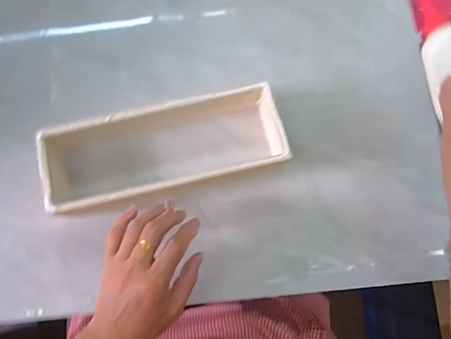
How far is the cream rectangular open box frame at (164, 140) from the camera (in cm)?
41.3
